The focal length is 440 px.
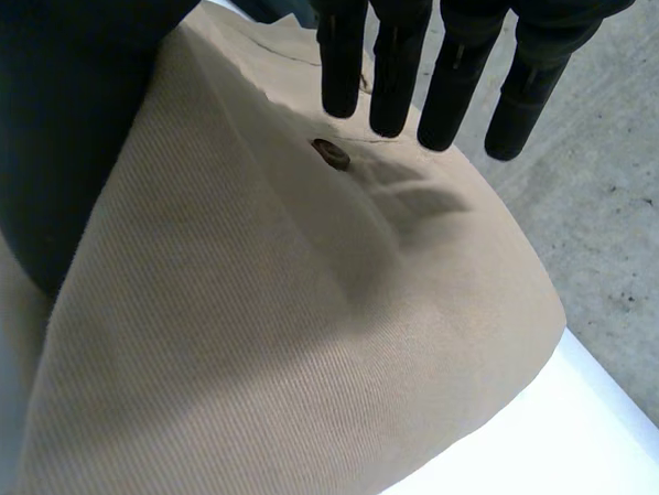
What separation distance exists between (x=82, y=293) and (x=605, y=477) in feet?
1.03

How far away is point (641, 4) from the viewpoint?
0.52 metres

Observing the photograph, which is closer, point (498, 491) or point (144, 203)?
point (144, 203)

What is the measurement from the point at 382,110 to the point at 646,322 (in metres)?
0.53

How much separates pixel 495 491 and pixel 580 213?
0.47m

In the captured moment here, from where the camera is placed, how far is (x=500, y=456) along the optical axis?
0.639 ft

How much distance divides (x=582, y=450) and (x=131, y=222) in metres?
0.30

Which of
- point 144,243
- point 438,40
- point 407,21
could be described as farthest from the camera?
point 438,40

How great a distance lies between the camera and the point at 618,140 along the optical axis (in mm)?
531

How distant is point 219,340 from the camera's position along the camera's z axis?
0.07m

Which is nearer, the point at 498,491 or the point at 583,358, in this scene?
the point at 498,491

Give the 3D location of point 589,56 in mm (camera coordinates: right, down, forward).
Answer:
(331, -243, 552)

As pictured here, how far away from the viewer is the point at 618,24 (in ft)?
1.75

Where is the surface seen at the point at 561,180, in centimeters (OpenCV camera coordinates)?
(30.2, -8.8, 56.5)

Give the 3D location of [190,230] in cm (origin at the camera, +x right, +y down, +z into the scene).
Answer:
(-2.4, -0.3, 7.4)

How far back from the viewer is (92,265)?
0.232 feet

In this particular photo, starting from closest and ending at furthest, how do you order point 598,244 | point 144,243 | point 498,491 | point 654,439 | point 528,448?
point 144,243 < point 498,491 < point 528,448 < point 654,439 < point 598,244

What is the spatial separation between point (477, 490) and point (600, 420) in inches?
9.64

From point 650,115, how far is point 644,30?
0.10 m

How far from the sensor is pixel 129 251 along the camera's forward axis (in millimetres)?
71

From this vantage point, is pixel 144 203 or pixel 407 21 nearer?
pixel 144 203

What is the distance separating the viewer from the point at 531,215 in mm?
584

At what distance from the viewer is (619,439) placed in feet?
1.15
